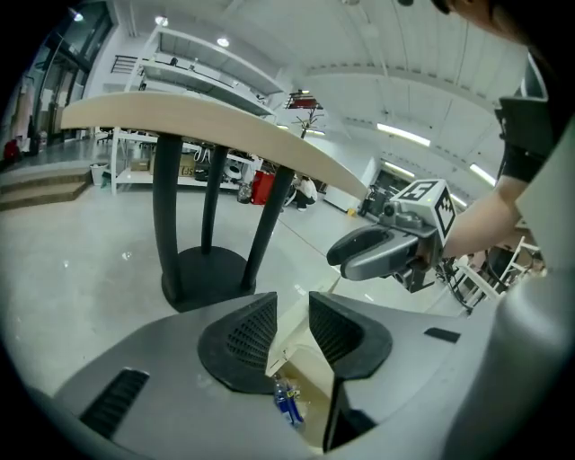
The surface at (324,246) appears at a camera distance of 1.76 m.
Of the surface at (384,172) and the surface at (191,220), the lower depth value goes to the surface at (191,220).
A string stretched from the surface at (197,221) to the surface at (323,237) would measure 1.67 m.
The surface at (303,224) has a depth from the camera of 2.19 m.
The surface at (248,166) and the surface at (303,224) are 1.43 m apart.
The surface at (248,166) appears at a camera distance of 2.27 m.
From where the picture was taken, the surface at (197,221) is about 1.16 m away.
